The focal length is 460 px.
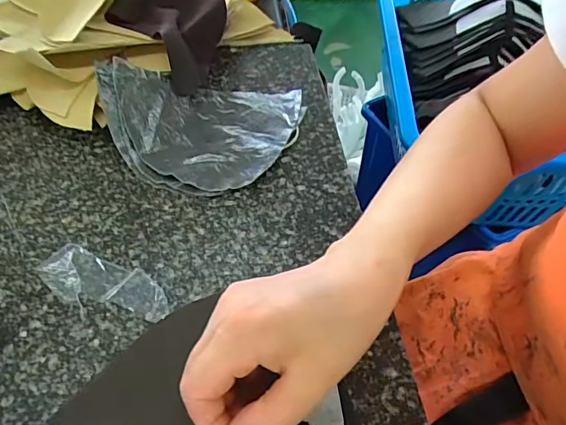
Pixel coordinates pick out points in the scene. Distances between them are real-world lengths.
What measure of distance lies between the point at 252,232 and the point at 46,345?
162 millimetres

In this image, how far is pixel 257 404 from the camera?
0.213 metres

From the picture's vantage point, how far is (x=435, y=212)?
0.295m

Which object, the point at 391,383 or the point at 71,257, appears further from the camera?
the point at 71,257

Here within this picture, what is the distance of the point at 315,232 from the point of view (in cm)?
35.4

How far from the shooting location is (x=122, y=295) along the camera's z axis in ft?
1.008

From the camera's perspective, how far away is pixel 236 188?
0.372 meters

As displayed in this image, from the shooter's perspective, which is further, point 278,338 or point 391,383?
point 391,383

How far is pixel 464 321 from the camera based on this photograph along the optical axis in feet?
1.250

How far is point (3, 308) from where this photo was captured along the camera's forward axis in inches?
11.63

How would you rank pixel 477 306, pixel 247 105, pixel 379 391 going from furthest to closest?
pixel 247 105, pixel 477 306, pixel 379 391

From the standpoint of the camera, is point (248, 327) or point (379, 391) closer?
point (248, 327)

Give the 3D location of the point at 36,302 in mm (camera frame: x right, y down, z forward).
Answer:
(-168, 61, 300)

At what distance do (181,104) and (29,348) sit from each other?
9.20 inches

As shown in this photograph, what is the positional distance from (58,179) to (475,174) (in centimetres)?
32.4

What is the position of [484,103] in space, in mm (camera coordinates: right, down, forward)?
(146, -78, 350)

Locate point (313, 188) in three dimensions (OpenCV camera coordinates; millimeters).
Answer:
(25, -18, 383)

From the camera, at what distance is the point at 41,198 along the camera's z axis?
358mm

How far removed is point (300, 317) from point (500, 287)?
220mm

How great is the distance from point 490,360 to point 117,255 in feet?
0.961

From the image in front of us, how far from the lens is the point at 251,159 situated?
38.8 centimetres

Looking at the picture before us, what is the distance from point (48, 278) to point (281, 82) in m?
0.284

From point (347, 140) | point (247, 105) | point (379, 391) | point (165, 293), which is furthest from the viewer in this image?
point (347, 140)
